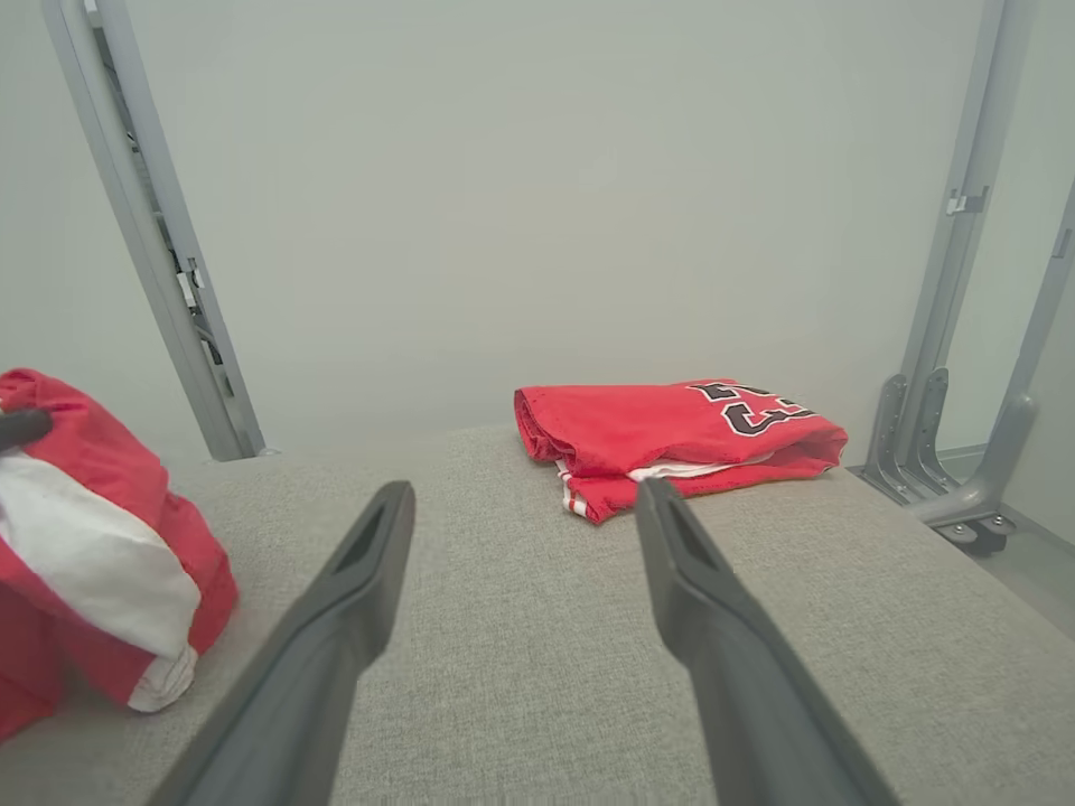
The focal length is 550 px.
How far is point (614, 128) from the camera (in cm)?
63.9
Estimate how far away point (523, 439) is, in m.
0.435
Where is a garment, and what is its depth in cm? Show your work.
Pixel: (714, 434)
Edge pixels: (530, 455), (845, 444)
Size in pixels = sqrt((845 - 530)^2 + (455 - 444)^2) = 315 px
Physical size: about 21.8 cm
Distance = focal length * physical size / size in pixels = 550 * 21.8 / 315 = 38.1 cm
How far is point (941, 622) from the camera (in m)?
0.257
